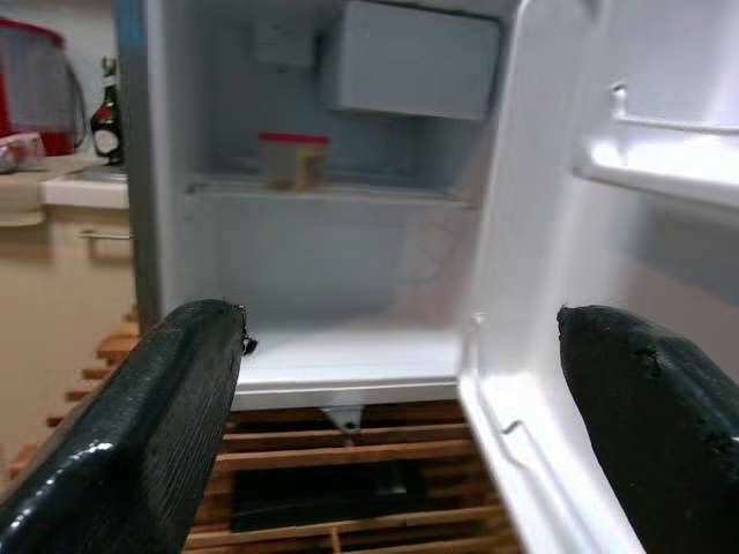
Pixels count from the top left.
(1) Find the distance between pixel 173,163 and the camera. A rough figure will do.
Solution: Approximately 44 cm
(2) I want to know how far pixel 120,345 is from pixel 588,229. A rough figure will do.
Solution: Approximately 58 cm
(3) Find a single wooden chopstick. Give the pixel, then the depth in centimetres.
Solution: I can't tell, because I don't see any single wooden chopstick.
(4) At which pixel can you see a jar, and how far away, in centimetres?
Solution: 292,159, 54 cm
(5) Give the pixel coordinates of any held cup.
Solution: I'd need a view that shows the held cup, and this one doesn't.
